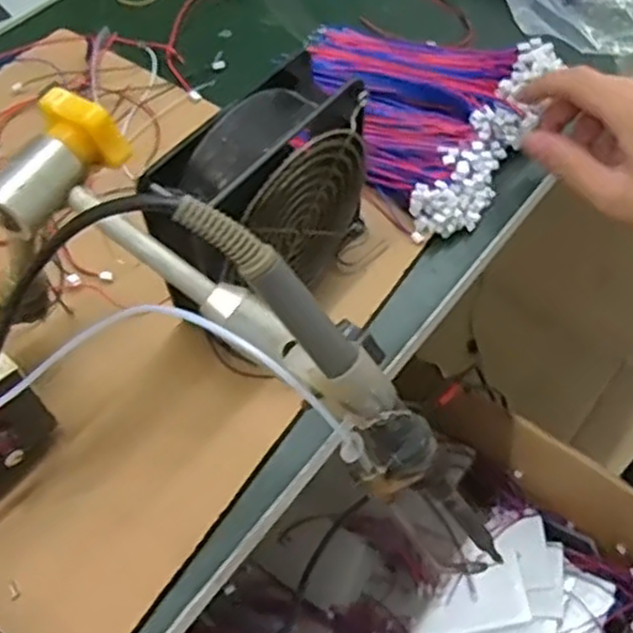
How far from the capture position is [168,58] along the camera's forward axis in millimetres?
533

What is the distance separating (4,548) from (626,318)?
3.604 feet

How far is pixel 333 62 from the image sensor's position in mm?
502

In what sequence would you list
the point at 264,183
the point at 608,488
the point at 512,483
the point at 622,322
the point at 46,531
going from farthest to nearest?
the point at 622,322 > the point at 512,483 > the point at 608,488 > the point at 46,531 > the point at 264,183

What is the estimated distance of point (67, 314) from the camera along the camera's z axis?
422mm

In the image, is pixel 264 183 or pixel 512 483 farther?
pixel 512 483

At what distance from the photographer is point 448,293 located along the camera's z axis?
0.436m

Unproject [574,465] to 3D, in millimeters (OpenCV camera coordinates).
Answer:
(218, 126, 626)

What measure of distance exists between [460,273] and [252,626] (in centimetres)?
34.2

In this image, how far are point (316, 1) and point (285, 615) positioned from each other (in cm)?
49.6

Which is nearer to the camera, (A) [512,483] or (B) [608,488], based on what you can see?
(B) [608,488]

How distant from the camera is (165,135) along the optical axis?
498 mm

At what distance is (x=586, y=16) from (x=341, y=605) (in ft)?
1.650

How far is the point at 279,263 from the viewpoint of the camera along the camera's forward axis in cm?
23.4

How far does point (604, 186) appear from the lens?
1.316ft

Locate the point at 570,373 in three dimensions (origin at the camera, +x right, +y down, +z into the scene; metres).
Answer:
(0.439, 0.098, 1.264)

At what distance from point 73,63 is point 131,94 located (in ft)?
0.172

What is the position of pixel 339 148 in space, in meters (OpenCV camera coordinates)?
(0.012, -0.084, 0.363)

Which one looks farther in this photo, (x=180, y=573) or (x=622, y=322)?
(x=622, y=322)

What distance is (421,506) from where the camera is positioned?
68.2cm

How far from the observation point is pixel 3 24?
0.562 m

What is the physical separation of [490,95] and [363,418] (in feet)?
0.932

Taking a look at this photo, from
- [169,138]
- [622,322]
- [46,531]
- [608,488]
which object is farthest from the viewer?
[622,322]
